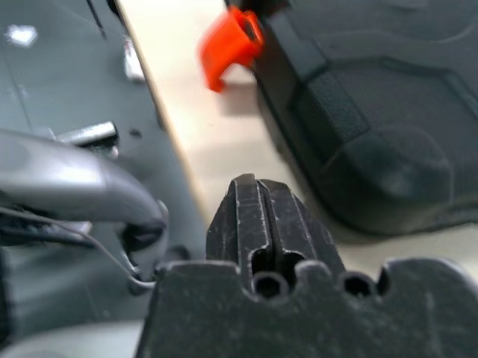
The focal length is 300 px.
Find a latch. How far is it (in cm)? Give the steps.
Pixel: (228, 46)
Edges: (203, 73), (258, 18)
Apparent size = √((258 - 203)² + (73 - 18)²) = 78 px
Actual size ≈ 4.5 cm
Depth = focal length × actual size / apparent size = 300 × 4.5 / 78 = 17.3 cm
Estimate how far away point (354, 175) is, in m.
0.126
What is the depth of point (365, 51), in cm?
14.4
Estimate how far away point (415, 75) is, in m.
0.140
